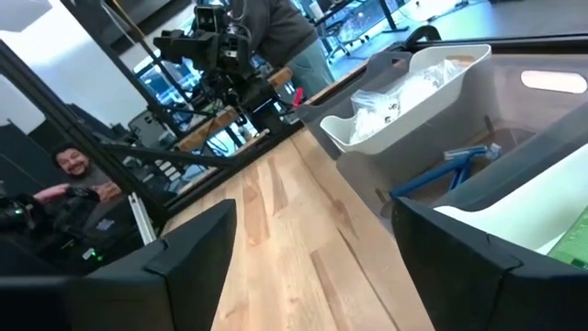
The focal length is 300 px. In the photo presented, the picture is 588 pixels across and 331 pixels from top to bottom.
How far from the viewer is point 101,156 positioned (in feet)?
2.169

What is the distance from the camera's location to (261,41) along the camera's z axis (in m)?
1.627

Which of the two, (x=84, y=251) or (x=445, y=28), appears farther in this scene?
(x=445, y=28)

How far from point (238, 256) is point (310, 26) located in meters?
1.556

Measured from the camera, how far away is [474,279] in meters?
0.072

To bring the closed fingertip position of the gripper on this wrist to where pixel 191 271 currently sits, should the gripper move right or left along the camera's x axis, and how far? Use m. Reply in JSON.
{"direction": "left", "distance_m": 0.034}

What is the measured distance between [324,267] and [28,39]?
192.57 inches

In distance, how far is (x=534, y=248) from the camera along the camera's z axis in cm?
20.4

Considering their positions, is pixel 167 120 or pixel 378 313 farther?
pixel 167 120

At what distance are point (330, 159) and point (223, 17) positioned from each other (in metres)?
0.308

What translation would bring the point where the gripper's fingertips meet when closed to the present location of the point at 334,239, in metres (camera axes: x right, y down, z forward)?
(0.038, 0.068, 0.238)

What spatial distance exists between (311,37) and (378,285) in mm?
1645

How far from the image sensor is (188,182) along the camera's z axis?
0.907 m

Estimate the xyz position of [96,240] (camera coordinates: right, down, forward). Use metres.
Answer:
(-0.519, 0.201, 0.783)

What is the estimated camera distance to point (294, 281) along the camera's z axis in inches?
12.96

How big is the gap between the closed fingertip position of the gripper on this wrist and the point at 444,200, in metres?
0.124

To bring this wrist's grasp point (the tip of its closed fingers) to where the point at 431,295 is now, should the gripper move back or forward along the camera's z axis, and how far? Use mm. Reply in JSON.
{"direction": "back", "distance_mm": 18}

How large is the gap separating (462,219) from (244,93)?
57.1cm

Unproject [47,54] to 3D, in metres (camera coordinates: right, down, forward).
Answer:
(-3.040, -1.358, 3.670)

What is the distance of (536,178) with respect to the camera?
0.193m

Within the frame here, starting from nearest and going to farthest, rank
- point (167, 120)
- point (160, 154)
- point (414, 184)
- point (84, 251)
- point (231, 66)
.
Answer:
1. point (414, 184)
2. point (231, 66)
3. point (160, 154)
4. point (84, 251)
5. point (167, 120)

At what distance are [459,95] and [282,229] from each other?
0.908 ft

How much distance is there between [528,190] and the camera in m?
0.192

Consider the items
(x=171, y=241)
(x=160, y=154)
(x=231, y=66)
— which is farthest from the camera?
(x=160, y=154)

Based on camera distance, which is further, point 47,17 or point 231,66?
point 47,17

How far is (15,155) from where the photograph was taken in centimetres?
245.9

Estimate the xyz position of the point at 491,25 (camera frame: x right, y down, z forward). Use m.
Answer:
(1.753, -1.221, 2.601)
